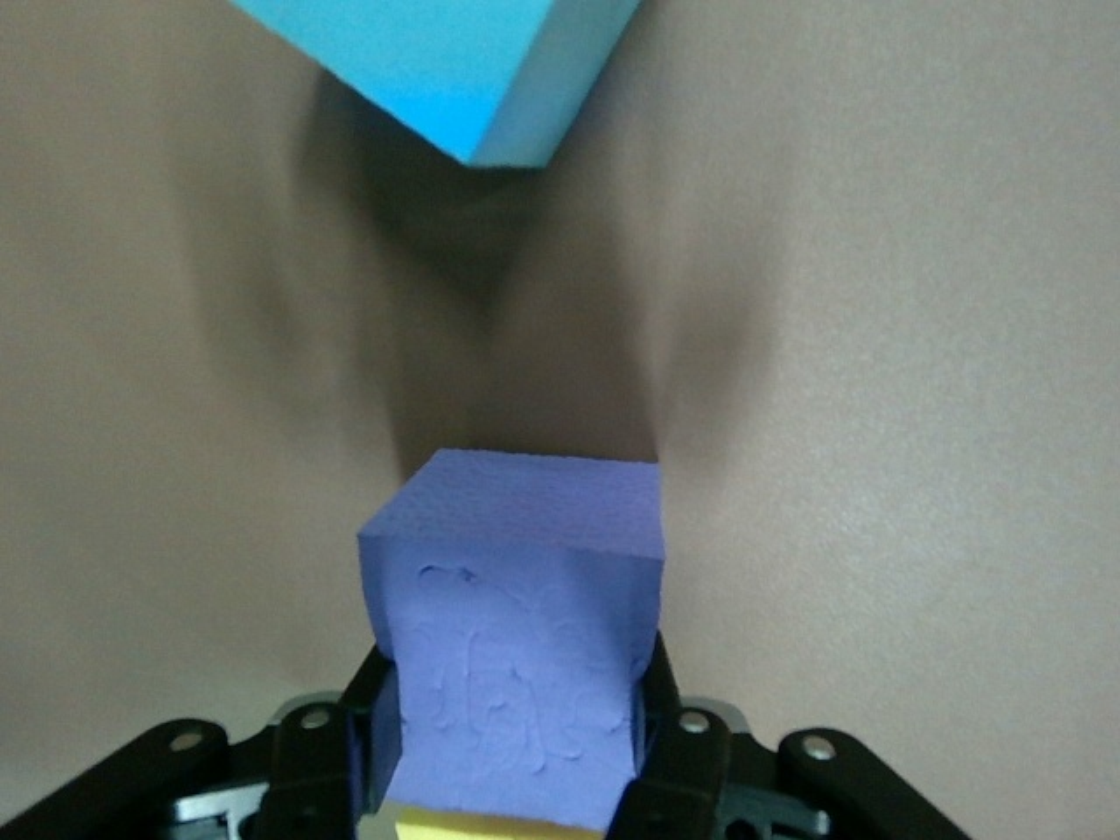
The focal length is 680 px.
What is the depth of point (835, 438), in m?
0.17
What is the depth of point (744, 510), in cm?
17.8
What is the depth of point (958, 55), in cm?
13.4
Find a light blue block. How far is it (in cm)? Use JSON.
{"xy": [487, 77], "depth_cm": 9.8}
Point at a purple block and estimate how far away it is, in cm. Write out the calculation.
Position in the image: (511, 567)
Edges: (373, 627), (652, 648)
Apparent span = sqrt((652 - 373)^2 + (648 - 627)^2) = 280 px
Physical span: about 5.4 cm
Distance = focal length * physical span / apparent span = 680 * 5.4 / 280 = 13.1 cm
